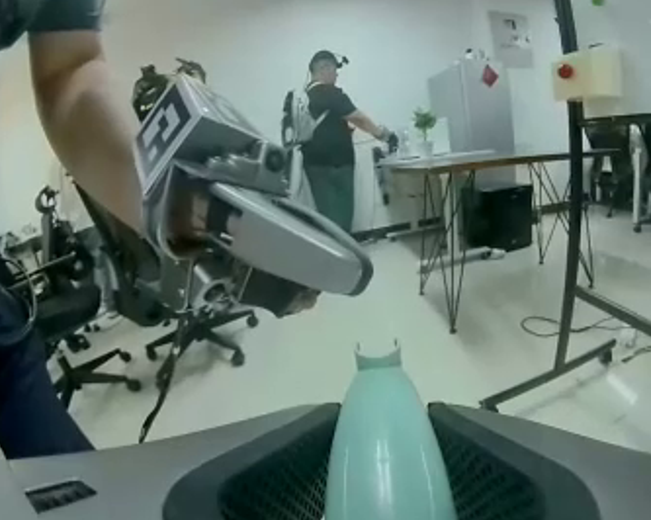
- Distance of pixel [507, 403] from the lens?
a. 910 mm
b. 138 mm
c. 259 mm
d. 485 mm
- a.
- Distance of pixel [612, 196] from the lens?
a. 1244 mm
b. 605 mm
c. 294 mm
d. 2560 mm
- d.
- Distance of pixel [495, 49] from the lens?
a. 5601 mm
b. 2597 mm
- b.
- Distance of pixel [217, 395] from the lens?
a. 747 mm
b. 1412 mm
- b.
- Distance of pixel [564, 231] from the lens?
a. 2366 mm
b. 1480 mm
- a.
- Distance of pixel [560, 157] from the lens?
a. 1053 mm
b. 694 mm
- a.
